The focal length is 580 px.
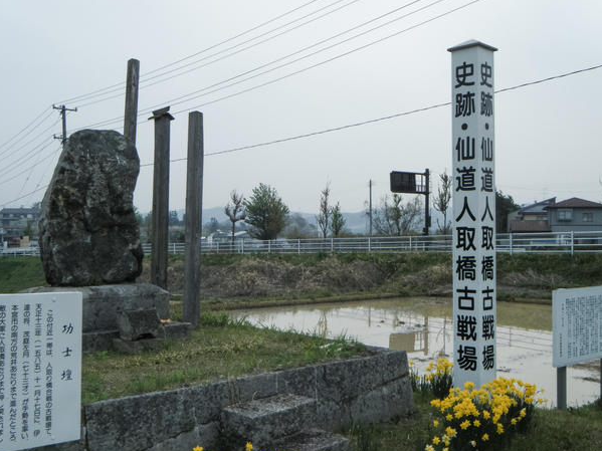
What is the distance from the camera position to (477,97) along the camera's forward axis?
4746mm

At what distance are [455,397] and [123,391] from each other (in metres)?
2.27

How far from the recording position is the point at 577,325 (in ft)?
16.8

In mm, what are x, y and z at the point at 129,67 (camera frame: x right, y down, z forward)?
(-2450, -2248, 8148)

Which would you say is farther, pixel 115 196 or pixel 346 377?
pixel 115 196

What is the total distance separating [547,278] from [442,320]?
6.04 m

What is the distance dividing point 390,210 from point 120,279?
105 ft

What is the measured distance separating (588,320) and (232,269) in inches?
628

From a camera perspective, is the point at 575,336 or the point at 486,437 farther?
the point at 575,336

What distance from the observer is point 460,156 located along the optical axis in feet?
15.8

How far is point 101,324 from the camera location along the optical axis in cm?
529

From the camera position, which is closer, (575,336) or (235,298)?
(575,336)

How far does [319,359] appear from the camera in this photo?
4619mm

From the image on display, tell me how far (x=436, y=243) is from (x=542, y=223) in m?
20.6

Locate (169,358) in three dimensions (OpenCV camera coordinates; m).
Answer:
(-1.09, 1.10, 4.73)

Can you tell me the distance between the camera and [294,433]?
12.0 ft

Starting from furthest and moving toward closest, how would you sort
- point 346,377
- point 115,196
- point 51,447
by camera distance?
point 115,196
point 346,377
point 51,447

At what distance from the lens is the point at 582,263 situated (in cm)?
1638

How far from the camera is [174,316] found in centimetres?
701

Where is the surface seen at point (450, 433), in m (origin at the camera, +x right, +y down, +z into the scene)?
(0.96, 1.34, 3.74)

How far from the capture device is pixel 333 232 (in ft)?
112

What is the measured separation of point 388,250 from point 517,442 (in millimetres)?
18485

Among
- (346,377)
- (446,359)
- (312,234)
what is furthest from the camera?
(312,234)
